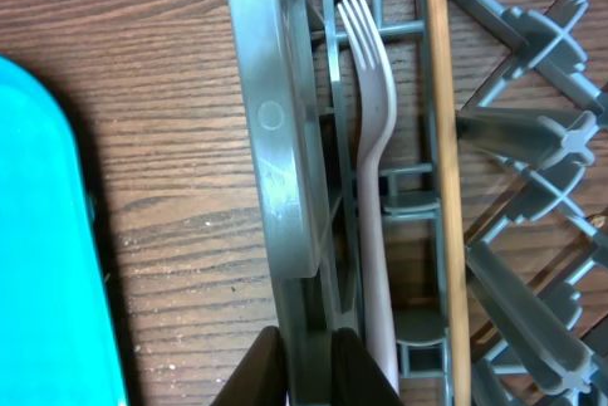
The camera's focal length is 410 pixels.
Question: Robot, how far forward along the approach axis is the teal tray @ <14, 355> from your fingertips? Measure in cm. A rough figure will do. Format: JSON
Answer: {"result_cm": 9}

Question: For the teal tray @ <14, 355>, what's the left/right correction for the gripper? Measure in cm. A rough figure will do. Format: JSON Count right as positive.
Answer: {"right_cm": -16}

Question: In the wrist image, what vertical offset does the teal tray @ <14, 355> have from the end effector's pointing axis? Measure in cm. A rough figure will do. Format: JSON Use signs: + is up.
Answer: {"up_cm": -10}

